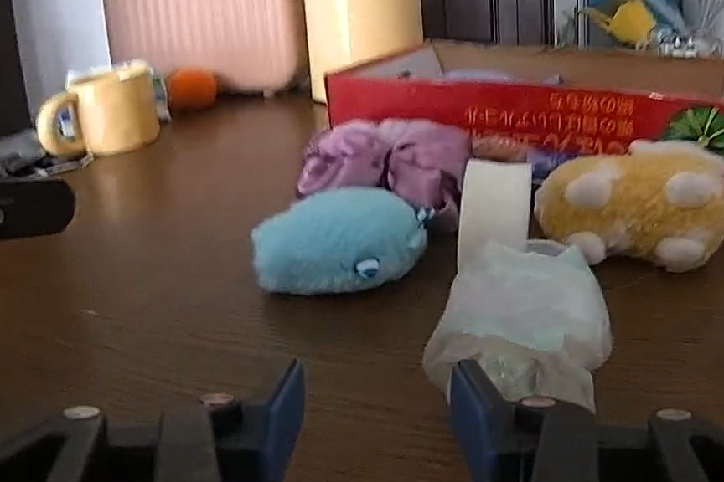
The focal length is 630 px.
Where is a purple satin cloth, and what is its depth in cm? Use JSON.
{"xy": [385, 163], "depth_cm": 37.6}
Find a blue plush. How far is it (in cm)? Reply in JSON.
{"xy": [339, 243], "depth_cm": 29.7}
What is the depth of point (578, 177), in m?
0.30
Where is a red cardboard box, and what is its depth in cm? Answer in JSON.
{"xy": [545, 113], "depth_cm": 42.3}
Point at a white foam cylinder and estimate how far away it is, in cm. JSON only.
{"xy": [492, 205], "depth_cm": 29.7}
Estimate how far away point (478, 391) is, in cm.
11.8
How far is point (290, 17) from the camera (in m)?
0.76
